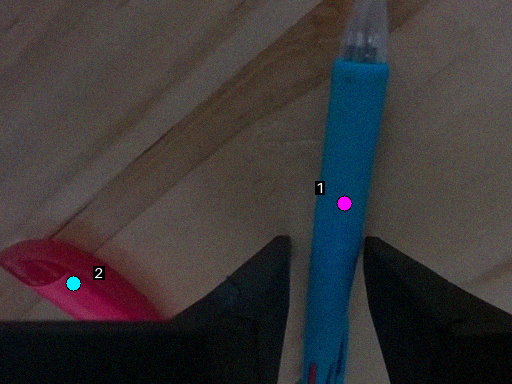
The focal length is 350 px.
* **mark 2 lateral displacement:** left by 7 cm
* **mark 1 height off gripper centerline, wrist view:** up by 2 cm
